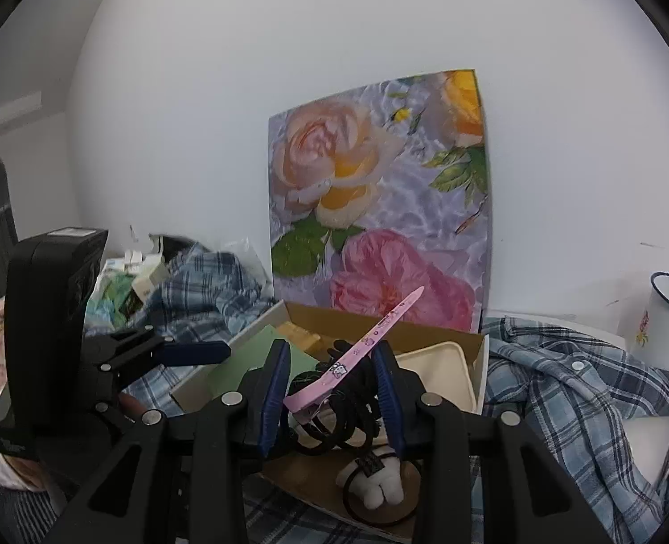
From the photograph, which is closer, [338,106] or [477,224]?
[477,224]

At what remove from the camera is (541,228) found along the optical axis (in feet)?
0.839

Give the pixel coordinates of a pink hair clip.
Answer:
(373,335)

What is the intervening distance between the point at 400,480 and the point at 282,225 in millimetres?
340

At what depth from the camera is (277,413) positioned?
0.261 ft

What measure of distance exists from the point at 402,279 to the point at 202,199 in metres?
0.472

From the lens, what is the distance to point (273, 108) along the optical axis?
36.7 cm

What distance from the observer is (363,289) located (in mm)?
325

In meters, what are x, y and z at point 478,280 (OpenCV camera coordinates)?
(0.144, 0.008, 0.246)

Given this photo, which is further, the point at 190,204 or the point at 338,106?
the point at 190,204

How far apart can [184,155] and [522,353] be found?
0.692 m

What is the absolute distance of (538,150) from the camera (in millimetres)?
222

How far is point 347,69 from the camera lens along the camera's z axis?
290mm

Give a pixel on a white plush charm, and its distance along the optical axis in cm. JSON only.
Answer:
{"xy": [380, 480], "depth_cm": 13.5}

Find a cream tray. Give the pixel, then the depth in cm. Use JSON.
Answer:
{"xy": [440, 371], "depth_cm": 18.8}

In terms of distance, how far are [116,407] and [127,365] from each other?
4.0cm

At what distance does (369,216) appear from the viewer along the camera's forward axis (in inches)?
11.99

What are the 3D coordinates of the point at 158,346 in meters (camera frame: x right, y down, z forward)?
(-0.125, 0.052, 0.160)

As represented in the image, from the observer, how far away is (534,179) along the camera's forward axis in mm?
239

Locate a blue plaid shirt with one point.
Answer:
(573,380)

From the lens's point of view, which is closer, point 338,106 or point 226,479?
point 226,479
